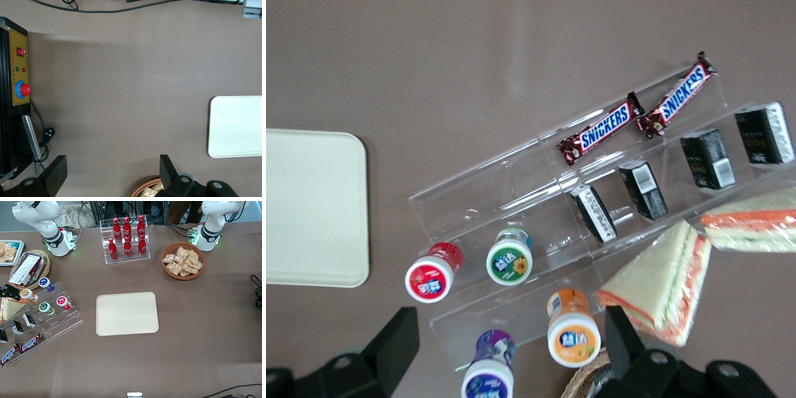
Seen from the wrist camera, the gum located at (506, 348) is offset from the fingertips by 2.6 cm to the left.
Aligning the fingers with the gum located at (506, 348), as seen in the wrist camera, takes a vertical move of 15.9 cm down.
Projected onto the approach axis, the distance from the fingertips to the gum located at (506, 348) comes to 21.7 cm.
